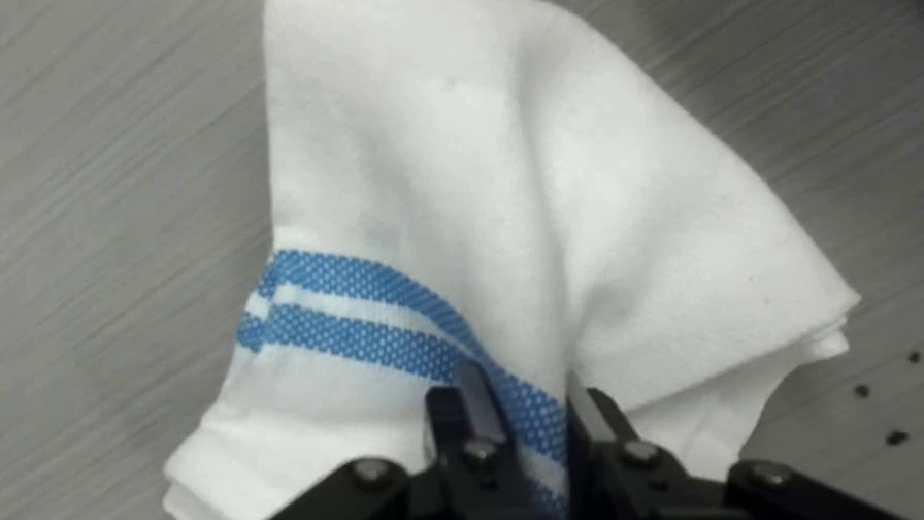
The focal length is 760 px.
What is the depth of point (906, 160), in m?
0.187
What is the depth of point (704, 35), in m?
0.185
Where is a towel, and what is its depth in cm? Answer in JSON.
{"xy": [525, 228], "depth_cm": 14.8}
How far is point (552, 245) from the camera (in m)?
0.153
